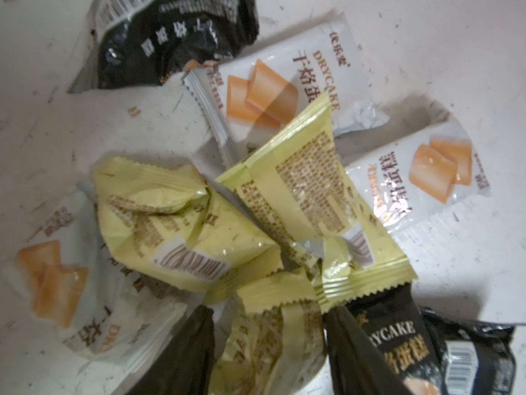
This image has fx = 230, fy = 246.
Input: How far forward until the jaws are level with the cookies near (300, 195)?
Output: 1.6 cm
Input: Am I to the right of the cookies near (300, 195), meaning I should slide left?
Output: No
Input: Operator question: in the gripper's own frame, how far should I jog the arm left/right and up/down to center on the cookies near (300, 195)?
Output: 1.1 cm right, then 4.4 cm up
